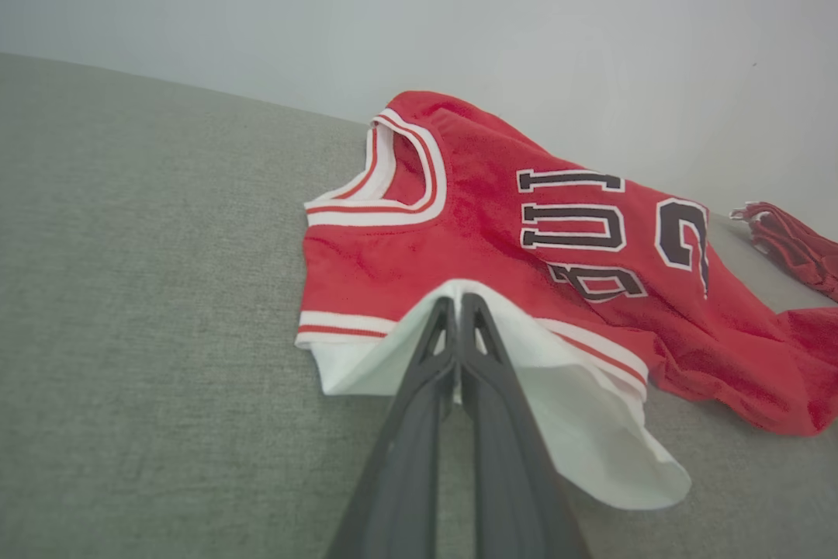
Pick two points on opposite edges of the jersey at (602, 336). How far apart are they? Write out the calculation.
Real size ≈ 32.0 cm
Edge pixels: (305, 208), (819, 431)
Apparent size = √((819 - 305)² + (431 - 208)²) = 560 px
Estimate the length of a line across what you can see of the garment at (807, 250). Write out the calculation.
Real size ≈ 5.6 cm
Edge pixels: (795, 276), (817, 232)
Apparent size = √((817 - 795)² + (276 - 232)²) = 49 px
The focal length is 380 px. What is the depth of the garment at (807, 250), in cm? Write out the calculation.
Depth = focal length × real size / apparent size = 380 × 5.6 / 49 = 43.4 cm
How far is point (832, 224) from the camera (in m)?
0.877
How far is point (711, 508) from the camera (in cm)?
17.2
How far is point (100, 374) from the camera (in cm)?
12.6
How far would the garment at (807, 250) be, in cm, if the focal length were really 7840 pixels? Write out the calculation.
Depth = focal length × real size / apparent size = 7840 × 5.6 / 49 = 896.0 cm
